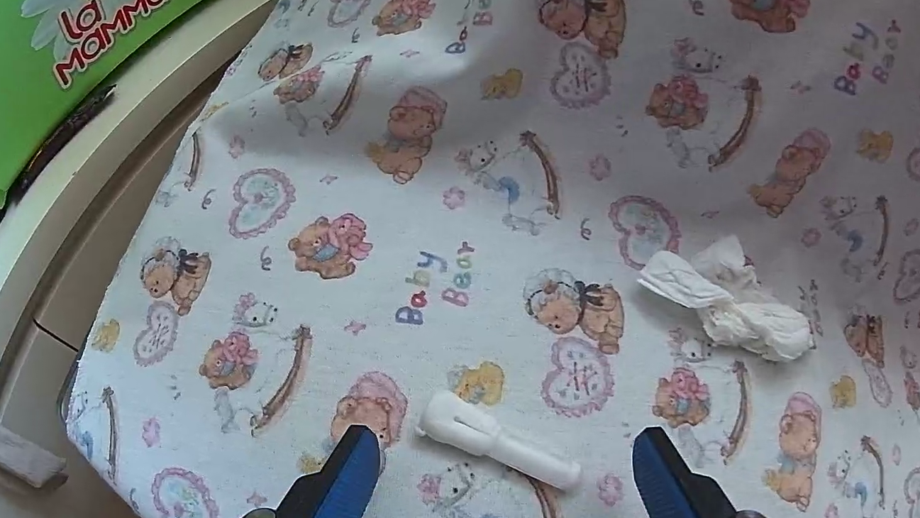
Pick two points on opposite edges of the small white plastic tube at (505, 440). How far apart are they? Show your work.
Real size ~ 5.2 cm
Opposite edges: (425, 409), (581, 470)
Size in the image = sqrt((581 - 425)**2 + (470 - 409)**2) = 168 px
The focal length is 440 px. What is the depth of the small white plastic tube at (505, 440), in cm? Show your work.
Distance from the camera = focal length * real size / size in the image = 440 * 5.2 / 168 = 13.6 cm
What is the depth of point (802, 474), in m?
0.138
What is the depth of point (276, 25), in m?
0.190
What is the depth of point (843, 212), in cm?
14.9
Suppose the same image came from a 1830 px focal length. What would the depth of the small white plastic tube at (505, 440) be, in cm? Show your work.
Distance from the camera = focal length * real size / size in the image = 1830 * 5.2 / 168 = 56.6 cm
